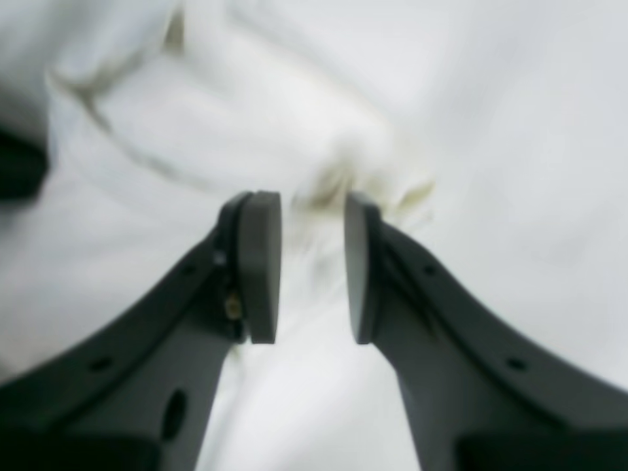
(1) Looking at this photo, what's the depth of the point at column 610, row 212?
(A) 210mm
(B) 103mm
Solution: (A) 210mm
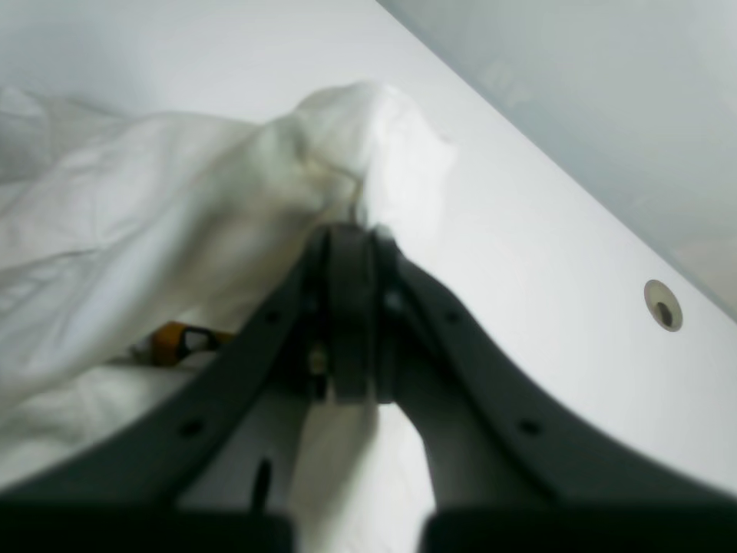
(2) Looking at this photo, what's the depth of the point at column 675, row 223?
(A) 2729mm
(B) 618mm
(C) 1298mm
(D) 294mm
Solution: (B) 618mm
